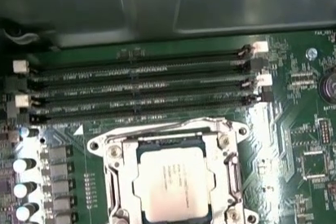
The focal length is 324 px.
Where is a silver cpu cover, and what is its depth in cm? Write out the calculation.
Pixel: (120, 180)
Edge pixels: (106, 190), (240, 175)
Size in the image = sqrt((240 - 106)**2 + (190 - 175)**2) = 135 px
Physical size ~ 8.3 cm
Distance = focal length * physical size / size in the image = 324 * 8.3 / 135 = 19.9 cm
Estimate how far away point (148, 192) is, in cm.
19.5
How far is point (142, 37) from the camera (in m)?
0.20
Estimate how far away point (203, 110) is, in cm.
20.5
